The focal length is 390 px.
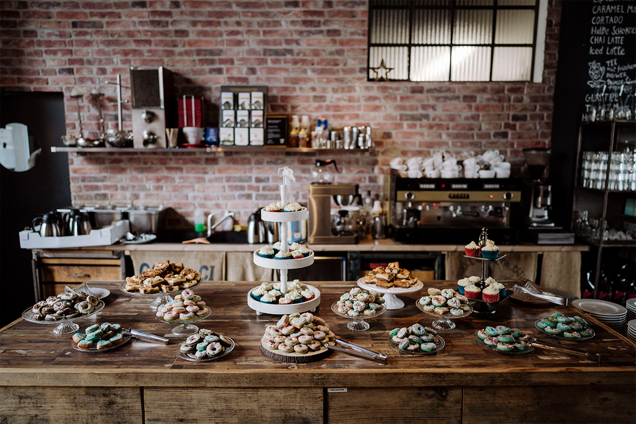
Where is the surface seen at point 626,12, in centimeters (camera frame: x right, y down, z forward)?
(273, -176, 347)

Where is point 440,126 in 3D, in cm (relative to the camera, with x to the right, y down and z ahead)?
(125, -87, 400)

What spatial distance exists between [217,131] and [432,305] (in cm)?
283

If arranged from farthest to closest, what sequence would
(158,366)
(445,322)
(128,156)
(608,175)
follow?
1. (128,156)
2. (608,175)
3. (445,322)
4. (158,366)

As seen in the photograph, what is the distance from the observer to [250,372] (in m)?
1.44

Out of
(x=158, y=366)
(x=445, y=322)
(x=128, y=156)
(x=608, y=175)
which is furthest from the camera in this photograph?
(x=128, y=156)

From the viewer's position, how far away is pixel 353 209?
11.4 ft

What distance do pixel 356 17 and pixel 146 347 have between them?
351 cm

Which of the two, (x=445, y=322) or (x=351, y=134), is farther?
(x=351, y=134)

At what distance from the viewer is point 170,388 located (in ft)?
4.86

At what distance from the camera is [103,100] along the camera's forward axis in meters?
3.99

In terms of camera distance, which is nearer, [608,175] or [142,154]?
[608,175]

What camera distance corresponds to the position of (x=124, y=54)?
12.9 feet

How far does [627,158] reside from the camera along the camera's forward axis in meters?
3.32

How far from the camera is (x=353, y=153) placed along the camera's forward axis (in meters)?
4.04

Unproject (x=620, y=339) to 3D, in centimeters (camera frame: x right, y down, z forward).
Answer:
(132, 56, 171)

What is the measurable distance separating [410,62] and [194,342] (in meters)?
3.51

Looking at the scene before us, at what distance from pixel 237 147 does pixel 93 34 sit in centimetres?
187

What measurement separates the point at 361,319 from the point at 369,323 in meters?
0.07

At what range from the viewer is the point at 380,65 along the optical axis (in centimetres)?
403

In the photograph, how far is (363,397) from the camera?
4.86 ft

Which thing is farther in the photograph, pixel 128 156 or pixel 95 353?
pixel 128 156

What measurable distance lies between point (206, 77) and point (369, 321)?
3.12 metres
